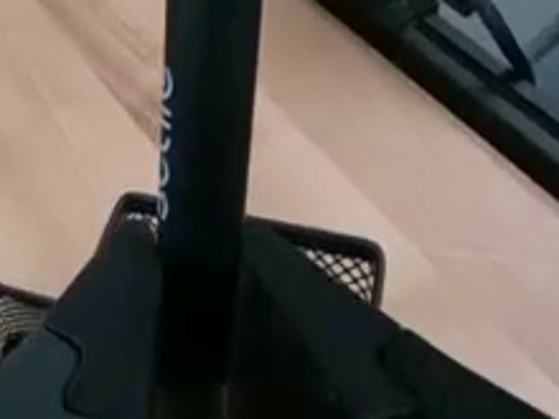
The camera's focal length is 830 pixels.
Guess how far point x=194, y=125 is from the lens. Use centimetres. roughly 9 centimetres
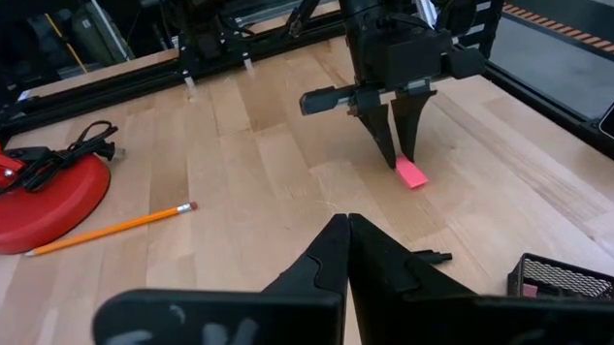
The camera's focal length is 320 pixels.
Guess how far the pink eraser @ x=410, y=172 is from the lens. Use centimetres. roughly 33 centimetres
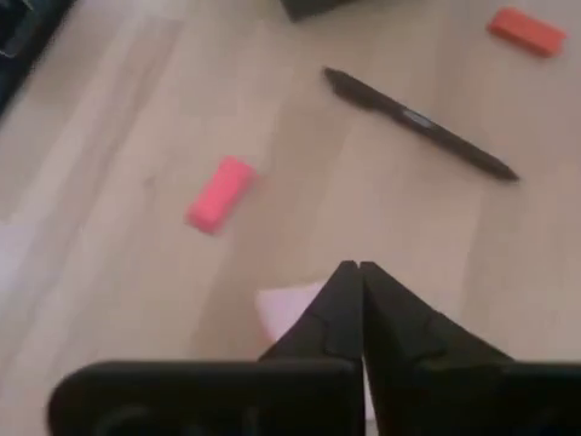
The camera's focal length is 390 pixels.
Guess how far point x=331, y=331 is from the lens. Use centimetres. roughly 7 centimetres
